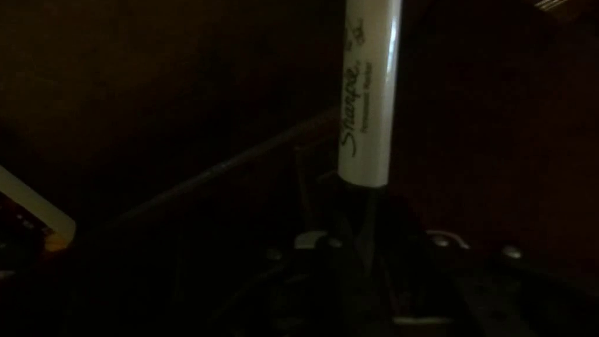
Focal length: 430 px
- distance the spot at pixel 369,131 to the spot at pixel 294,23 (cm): 18.7
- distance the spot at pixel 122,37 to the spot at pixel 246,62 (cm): 8.9
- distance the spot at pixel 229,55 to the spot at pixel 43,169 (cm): 19.7
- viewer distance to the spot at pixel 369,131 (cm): 15.0
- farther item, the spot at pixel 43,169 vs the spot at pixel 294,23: spot at pixel 43,169
